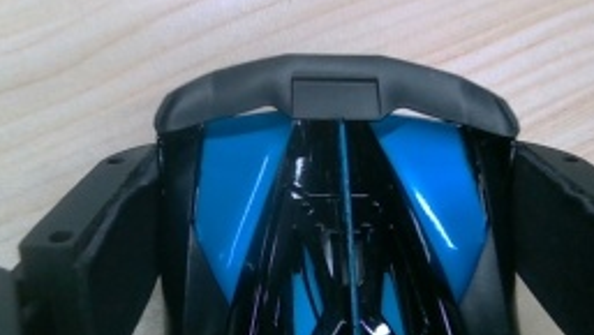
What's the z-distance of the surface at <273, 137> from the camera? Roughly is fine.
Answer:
8 cm.
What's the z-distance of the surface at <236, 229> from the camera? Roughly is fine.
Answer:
8 cm.
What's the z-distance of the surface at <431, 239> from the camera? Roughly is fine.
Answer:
8 cm.
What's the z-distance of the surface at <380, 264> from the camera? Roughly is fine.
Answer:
8 cm.
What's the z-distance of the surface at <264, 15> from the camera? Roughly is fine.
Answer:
14 cm.
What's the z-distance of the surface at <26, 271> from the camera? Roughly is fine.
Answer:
6 cm.
